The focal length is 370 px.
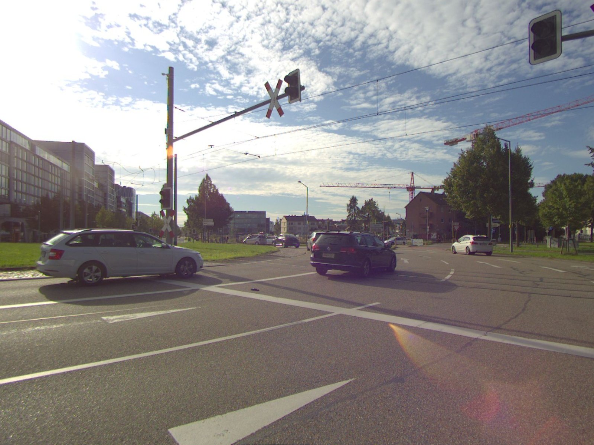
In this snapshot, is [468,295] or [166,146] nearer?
[468,295]

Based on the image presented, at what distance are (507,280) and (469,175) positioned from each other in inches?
1103

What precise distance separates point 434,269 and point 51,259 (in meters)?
12.9

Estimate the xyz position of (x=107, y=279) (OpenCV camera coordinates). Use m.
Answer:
(-5.38, 1.54, 10.07)

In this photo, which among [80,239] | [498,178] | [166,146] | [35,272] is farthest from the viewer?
[498,178]

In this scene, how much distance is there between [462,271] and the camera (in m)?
14.0

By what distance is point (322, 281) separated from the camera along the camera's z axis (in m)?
10.7

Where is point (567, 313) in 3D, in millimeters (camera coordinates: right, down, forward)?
(4996, 1631, 7053)

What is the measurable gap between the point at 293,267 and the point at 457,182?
28.7 metres

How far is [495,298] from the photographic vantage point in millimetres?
8407

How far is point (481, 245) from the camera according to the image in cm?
2915

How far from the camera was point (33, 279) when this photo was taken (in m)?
9.81

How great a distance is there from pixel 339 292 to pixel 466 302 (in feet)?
8.86

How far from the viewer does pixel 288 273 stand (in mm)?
12176

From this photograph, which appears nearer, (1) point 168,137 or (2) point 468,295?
(2) point 468,295

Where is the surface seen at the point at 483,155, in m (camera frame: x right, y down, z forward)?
(18.02, -6.22, 36.52)

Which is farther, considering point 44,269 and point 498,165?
point 498,165

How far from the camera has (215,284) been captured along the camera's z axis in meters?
9.41

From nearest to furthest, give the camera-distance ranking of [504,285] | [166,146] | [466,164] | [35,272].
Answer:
1. [35,272]
2. [504,285]
3. [166,146]
4. [466,164]

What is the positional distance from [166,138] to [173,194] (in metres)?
19.3

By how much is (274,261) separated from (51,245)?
9.15 meters

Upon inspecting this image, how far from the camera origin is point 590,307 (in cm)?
777

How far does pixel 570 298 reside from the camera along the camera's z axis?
875 centimetres
